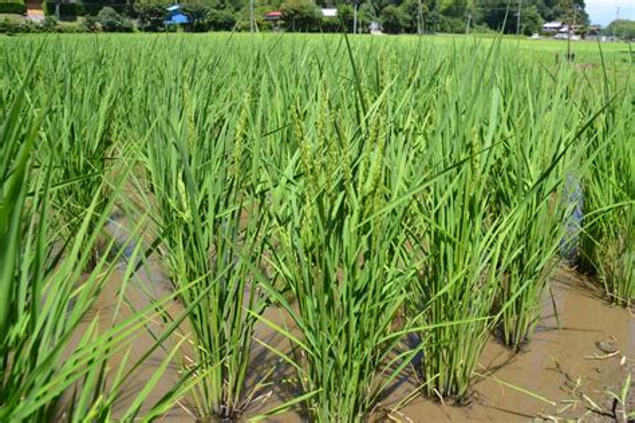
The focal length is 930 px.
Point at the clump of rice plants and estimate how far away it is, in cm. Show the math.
Pixel: (208, 237)
Edge pixels: (192, 82), (227, 416)
Apparent size = sqrt((227 - 192)^2 + (416 - 82)^2) = 336 px
True size: about 85.0 cm
Distance = focal length * true size / apparent size = 930 * 85.0 / 336 = 235.3 cm
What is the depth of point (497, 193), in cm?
279.3
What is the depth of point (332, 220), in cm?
208.4
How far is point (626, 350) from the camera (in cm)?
277.9
